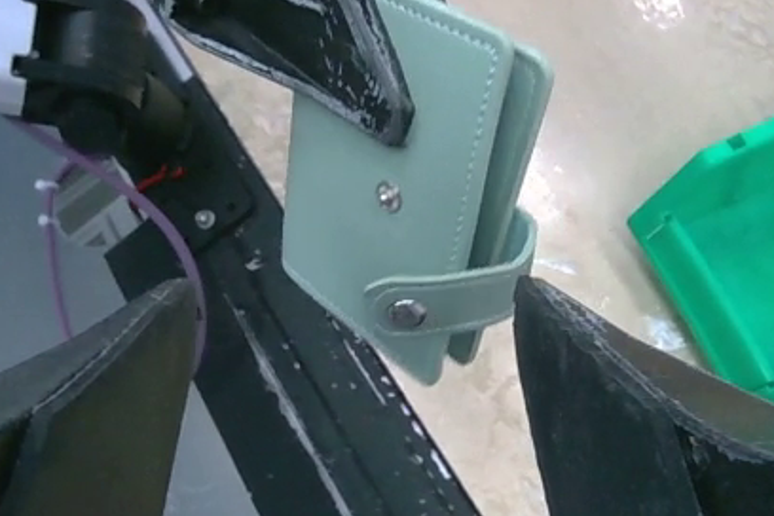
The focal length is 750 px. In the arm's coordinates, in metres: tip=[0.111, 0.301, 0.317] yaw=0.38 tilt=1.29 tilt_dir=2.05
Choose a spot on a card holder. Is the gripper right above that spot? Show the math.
Card holder: pixel (408, 239)
Spot straight below the gripper: (431, 353)
Offset right in the picture ≈ 0.001 m
Offset up in the picture ≈ 0.026 m
Picture right, in the arm's axes = (cos(yaw), sin(yaw)) = (cos(0.38), sin(0.38)) = (0.929, 0.371)
Picture up, in the arm's axes = (-sin(yaw), cos(yaw)) = (-0.371, 0.929)
Move = offset right × picture right + offset up × picture up = 0.001 × (0.929, 0.371) + 0.026 × (-0.371, 0.929) = (-0.009, 0.025) m
New position = tip + move = (0.111, 0.301) + (-0.009, 0.025) = (0.102, 0.326) m
Distance to move = √((-0.009)² + 0.025²) = 0.027 m
Lined up (within 0.02 m)? 0.027 ≥ 0.02, so no
